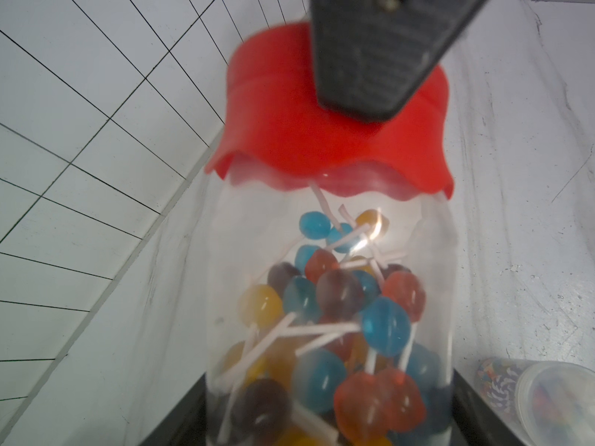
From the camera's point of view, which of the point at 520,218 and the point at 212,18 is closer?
the point at 520,218

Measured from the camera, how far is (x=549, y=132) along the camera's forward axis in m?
0.300

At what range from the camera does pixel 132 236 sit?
18.71 inches

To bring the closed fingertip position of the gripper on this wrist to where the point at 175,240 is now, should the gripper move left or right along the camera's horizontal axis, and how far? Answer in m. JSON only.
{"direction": "left", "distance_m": 0.206}

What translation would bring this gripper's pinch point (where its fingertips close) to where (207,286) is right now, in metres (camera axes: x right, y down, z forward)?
(-0.138, 0.035, 0.286)

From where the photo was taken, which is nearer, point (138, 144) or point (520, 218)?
point (520, 218)

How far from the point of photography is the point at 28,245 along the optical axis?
0.378 metres

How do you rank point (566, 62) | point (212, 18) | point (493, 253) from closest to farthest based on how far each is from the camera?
1. point (493, 253)
2. point (566, 62)
3. point (212, 18)

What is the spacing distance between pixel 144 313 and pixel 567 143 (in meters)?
0.625

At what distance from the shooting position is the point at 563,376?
0.138 meters

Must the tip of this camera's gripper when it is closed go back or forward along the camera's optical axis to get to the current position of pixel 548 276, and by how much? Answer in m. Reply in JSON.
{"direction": "forward", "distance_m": 0.151}

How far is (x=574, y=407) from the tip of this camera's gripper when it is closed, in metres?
0.166

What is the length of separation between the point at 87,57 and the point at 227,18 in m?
0.234

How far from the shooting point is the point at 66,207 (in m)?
0.393

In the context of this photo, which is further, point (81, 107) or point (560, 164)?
point (81, 107)

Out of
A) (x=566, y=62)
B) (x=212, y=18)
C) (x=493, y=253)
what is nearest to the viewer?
(x=493, y=253)

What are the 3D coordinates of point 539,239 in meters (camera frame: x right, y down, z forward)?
(0.282, 0.018, 0.260)

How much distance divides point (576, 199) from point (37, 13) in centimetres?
64.6

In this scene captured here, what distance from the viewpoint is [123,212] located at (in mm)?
452

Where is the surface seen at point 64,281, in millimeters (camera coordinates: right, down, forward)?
(-347, 84, 423)

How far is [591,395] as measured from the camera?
12.9 cm

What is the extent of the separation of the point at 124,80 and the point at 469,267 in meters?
0.521

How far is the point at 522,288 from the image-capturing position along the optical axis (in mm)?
250

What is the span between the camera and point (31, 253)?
0.383 m

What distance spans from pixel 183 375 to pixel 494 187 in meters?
0.462

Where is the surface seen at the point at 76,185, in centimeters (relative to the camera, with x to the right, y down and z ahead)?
(-30.7, -5.0, 39.3)

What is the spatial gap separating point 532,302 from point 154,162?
570mm
